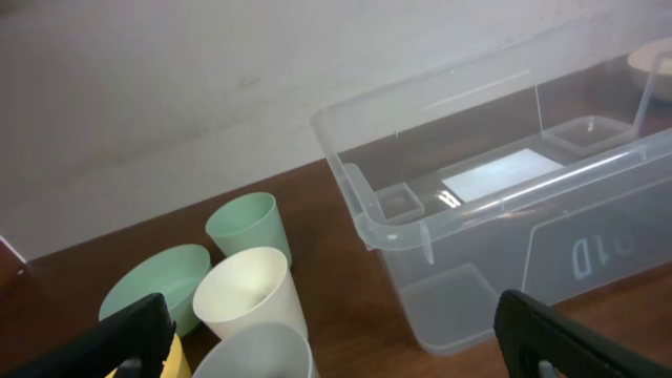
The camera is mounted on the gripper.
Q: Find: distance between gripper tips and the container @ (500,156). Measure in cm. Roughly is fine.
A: ~43 cm
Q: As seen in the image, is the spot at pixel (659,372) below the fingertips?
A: yes
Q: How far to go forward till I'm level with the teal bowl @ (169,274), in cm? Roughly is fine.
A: ~26 cm
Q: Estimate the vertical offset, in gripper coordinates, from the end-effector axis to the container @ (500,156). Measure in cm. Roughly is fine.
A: down 9 cm
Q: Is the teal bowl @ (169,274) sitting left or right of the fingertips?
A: left
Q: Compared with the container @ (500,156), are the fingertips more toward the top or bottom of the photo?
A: bottom
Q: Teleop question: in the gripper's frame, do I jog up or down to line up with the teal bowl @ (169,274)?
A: down
